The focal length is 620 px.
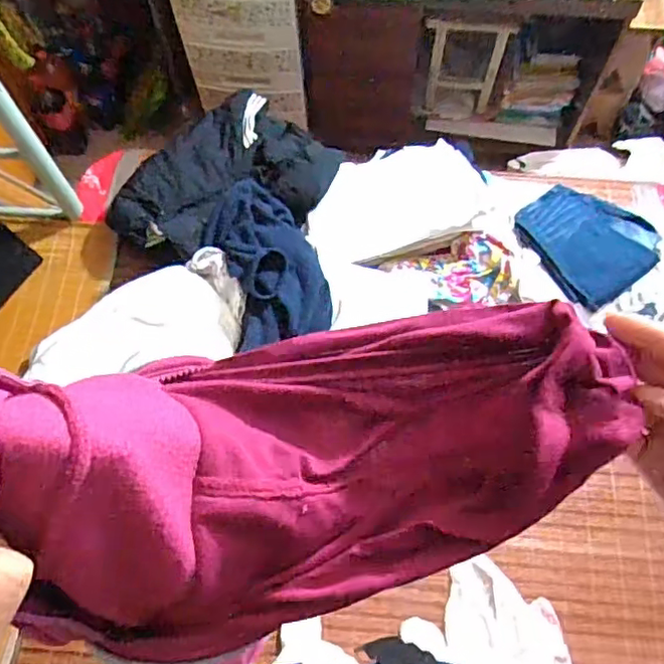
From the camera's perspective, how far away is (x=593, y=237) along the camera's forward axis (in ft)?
4.811

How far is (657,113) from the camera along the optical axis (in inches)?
79.11

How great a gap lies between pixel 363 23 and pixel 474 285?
0.923 meters

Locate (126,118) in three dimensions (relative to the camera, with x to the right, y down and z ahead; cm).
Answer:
(-73.2, -76.1, 219.7)

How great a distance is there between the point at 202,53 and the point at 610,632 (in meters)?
1.772

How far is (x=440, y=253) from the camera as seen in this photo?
5.078 ft

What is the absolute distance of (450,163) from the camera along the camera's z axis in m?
1.531

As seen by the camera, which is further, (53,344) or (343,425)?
(53,344)

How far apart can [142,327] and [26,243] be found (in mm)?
438

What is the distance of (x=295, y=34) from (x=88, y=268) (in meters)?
0.862

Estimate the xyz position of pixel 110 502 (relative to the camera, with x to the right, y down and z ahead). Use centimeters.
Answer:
(-8.7, 6.7, 24.2)

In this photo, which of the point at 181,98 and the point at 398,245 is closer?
the point at 398,245

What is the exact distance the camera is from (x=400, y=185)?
1.519 m

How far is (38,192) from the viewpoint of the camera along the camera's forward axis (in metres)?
1.644

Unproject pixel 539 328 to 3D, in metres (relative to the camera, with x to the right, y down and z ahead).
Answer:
(0.109, -0.002, 0.323)

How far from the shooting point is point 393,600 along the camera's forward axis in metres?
1.277

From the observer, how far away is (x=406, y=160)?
154.9cm

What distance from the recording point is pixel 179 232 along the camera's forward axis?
144.6 cm

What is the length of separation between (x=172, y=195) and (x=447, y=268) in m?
0.704

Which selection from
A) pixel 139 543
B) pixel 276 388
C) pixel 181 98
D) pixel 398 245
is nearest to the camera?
pixel 139 543

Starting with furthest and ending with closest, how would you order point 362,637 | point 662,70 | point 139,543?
point 662,70 > point 362,637 > point 139,543

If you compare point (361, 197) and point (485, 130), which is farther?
point (485, 130)

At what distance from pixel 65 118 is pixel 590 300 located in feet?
5.908
